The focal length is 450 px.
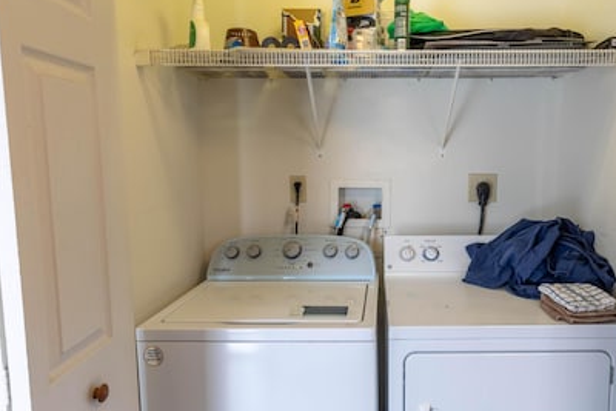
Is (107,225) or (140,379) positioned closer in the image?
(107,225)

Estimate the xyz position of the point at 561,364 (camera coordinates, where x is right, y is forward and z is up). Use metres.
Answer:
(0.81, 1.32, -0.51)

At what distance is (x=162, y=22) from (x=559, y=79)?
169cm

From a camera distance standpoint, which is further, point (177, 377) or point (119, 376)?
point (177, 377)

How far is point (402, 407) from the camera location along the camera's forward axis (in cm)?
142

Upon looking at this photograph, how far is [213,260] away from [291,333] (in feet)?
2.47

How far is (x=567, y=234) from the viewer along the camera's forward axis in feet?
5.26

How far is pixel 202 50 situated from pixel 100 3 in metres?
0.59

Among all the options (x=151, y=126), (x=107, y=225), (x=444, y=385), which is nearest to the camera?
(x=107, y=225)

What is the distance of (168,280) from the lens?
6.14 ft

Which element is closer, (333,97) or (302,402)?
(302,402)

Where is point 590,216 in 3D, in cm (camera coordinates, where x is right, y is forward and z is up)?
(115, 167, -4)

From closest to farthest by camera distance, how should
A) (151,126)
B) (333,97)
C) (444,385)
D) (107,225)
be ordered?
(107,225)
(444,385)
(151,126)
(333,97)

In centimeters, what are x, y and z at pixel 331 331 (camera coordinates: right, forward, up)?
(8, 143, -40)

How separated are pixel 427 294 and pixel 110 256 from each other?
3.60 ft

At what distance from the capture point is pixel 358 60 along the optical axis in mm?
1607

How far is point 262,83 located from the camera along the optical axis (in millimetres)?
2163

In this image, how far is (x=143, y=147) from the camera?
5.53ft

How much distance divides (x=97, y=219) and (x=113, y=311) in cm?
23

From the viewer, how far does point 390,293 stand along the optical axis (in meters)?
1.75

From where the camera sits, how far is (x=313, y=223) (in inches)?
85.7

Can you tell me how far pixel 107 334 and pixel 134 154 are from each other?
68 centimetres

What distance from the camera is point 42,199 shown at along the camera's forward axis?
928mm
